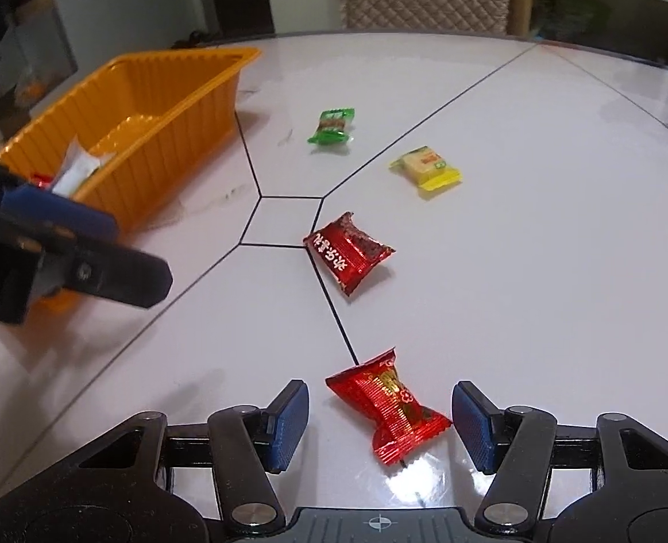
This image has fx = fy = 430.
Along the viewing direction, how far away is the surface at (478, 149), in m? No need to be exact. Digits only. 0.30
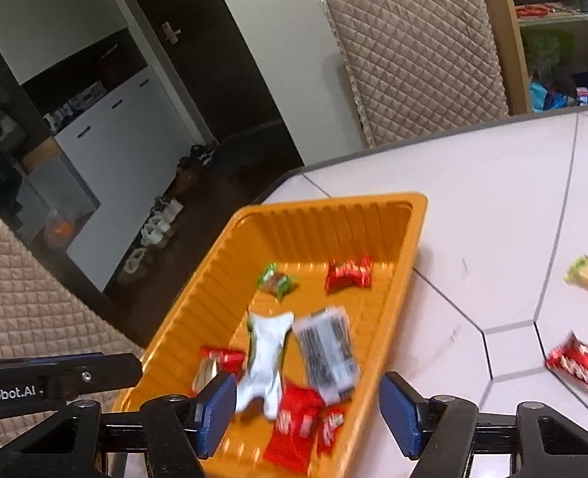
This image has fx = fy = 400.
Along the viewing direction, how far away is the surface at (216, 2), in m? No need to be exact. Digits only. 2.50
